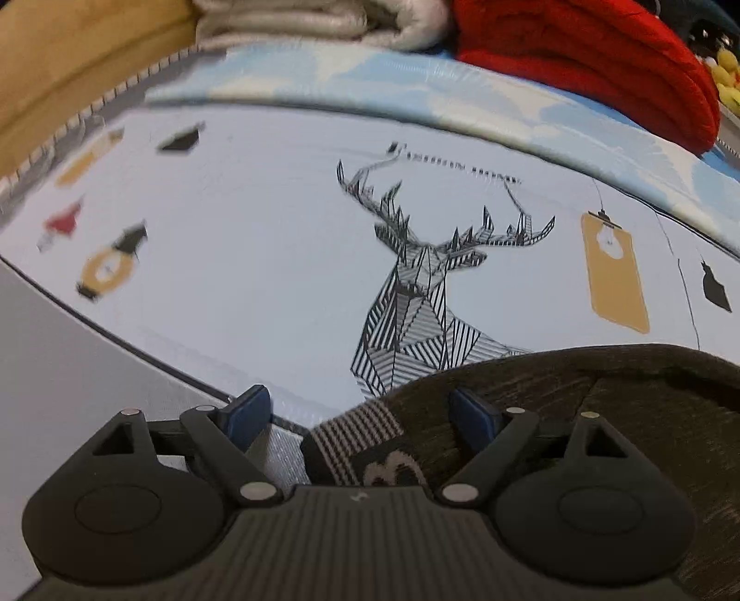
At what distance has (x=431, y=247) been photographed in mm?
227

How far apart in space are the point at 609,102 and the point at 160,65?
0.906 meters

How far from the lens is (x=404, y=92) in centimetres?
36.8

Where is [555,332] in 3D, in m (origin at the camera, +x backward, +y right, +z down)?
(-0.191, 0.119, 0.015)

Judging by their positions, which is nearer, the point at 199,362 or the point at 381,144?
the point at 199,362

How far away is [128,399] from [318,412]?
0.379ft

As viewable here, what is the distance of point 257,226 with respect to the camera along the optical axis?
237 mm

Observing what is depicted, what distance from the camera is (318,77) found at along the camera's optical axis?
0.394 m

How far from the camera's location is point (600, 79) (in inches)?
15.10

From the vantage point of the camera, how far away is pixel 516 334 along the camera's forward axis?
0.191 metres

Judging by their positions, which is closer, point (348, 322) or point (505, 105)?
point (348, 322)

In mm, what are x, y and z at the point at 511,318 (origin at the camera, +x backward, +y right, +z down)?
(-197, 90, 6)

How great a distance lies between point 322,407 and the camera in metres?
0.166

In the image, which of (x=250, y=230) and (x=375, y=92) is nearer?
(x=250, y=230)

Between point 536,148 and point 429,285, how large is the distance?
23.9cm

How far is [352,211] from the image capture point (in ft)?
0.806

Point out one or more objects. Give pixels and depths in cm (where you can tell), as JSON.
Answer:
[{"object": "dark brown pants", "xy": [655, 420]}, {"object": "red blanket", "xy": [591, 60], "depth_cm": 36.1}, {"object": "printed bed sheet", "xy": [254, 241], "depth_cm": 22.9}]

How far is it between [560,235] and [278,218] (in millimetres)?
220
